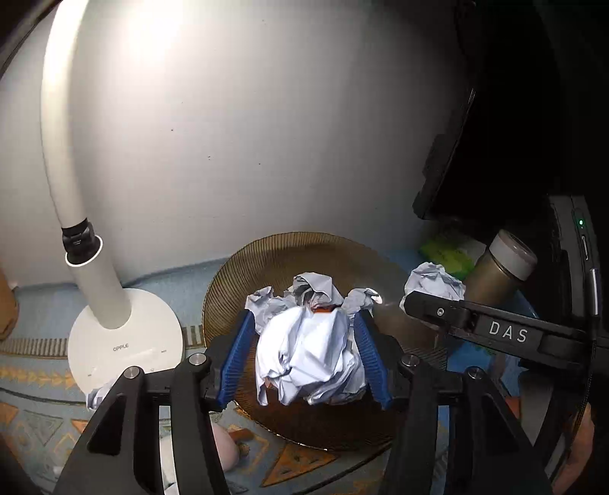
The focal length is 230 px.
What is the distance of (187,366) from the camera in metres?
0.069

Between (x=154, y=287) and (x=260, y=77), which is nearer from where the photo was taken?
(x=260, y=77)

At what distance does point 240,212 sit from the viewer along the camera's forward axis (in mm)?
275

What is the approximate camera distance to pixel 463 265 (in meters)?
0.409

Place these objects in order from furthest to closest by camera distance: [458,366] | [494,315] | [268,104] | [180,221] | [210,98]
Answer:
1. [458,366]
2. [180,221]
3. [268,104]
4. [210,98]
5. [494,315]

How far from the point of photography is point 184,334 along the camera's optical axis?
237 mm

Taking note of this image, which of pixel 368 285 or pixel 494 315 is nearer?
pixel 494 315

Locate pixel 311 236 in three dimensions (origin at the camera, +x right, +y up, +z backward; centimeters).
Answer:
(1.4, 2.4, -32.3)

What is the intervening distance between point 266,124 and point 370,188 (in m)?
0.187

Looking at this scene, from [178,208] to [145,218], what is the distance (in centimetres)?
4.2

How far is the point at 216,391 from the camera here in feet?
0.207

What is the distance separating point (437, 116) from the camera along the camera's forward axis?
0.281 m

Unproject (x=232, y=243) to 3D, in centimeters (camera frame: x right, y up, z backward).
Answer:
(-9.2, 1.3, -29.9)

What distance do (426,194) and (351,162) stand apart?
0.350 ft

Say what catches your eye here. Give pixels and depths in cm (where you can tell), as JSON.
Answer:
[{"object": "crumpled pale paper ball", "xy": [308, 354]}, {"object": "green pack", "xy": [449, 255], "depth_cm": 43.3}, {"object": "white desk lamp", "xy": [126, 342], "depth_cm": 18.8}, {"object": "ribbed amber glass plate", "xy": [266, 259]}]

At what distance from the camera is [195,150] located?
7.98 inches

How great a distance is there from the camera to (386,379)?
2.67 inches

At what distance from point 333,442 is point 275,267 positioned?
223mm
